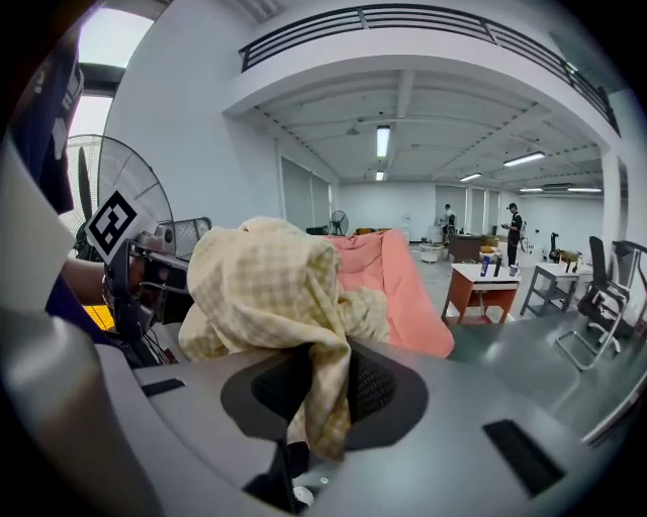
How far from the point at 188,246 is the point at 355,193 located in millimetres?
5710

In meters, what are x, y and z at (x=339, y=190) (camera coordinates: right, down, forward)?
(0.546, -2.770, 5.724)

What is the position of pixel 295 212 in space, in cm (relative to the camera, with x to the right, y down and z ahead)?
(-64.2, -103.7, 320.5)

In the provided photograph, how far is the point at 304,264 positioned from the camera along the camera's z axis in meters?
0.09

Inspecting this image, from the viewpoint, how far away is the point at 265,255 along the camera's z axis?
9.0 centimetres

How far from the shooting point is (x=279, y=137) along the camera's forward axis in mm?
2176

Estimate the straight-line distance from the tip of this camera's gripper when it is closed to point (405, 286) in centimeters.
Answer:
73.5

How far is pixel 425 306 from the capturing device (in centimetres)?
58.4

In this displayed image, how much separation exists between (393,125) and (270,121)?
1.98 meters

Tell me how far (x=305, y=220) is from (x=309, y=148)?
1748mm

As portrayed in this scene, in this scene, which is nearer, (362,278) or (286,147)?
(362,278)

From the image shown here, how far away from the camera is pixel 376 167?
173.63 inches

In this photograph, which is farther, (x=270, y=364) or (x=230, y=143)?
(x=230, y=143)

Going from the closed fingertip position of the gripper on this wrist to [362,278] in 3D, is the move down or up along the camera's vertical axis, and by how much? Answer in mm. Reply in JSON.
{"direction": "down", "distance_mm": 56}

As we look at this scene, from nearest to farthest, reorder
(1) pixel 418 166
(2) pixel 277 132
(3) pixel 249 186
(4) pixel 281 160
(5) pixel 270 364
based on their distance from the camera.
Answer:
(5) pixel 270 364 → (3) pixel 249 186 → (2) pixel 277 132 → (4) pixel 281 160 → (1) pixel 418 166

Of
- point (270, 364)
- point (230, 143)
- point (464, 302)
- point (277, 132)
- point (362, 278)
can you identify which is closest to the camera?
point (270, 364)

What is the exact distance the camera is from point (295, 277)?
0.09m

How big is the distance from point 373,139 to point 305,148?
152.8cm

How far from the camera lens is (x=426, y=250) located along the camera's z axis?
4.08 m

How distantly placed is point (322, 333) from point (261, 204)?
2410 mm

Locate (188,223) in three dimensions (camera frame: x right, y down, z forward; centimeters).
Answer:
(-112.5, -30.3, 99.6)

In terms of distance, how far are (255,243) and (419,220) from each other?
21.012ft

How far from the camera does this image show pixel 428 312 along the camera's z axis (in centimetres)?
55.1

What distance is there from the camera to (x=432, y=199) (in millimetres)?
4782

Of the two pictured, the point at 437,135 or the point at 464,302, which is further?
the point at 437,135

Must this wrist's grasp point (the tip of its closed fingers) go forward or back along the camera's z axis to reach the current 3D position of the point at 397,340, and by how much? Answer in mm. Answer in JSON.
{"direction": "forward", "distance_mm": 495}

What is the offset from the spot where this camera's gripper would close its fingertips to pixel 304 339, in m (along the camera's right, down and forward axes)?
(-0.004, -0.009, -0.028)
